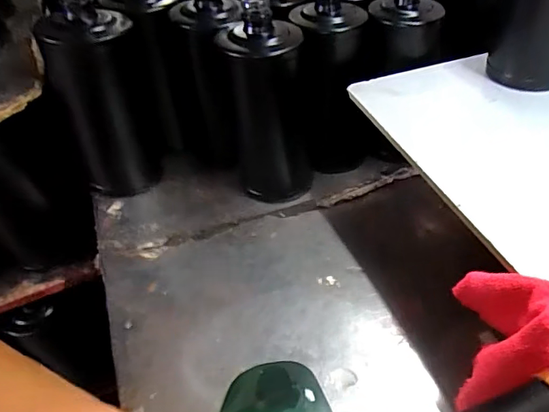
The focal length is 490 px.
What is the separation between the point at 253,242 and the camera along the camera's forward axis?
1.598ft

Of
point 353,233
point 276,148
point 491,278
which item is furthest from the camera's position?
point 276,148

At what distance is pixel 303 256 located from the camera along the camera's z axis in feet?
1.515

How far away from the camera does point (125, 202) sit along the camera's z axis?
54.7 centimetres

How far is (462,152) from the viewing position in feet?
1.497

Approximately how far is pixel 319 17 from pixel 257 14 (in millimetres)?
68

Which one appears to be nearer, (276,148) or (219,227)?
(219,227)

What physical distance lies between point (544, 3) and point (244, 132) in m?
0.323

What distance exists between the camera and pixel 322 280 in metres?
0.433

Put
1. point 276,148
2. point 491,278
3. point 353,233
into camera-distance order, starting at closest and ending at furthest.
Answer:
point 491,278 → point 353,233 → point 276,148

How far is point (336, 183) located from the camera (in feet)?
1.769

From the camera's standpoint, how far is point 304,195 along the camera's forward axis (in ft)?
1.740

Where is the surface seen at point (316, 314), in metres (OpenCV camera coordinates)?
(0.038, 0.091, 0.406)

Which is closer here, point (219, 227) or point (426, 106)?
point (426, 106)

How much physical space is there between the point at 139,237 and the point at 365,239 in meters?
0.222

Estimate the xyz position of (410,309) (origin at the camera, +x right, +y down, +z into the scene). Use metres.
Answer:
(0.144, 0.109, 0.491)

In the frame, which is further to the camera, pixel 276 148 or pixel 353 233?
pixel 276 148

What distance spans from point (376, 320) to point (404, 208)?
0.150m

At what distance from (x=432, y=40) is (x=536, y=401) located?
381 millimetres

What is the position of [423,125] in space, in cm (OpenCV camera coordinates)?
(14.8, -8.0, 46.1)

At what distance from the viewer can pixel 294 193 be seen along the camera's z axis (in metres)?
0.530

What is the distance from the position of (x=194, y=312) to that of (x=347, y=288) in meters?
0.129

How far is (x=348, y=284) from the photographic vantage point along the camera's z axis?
42.7 cm
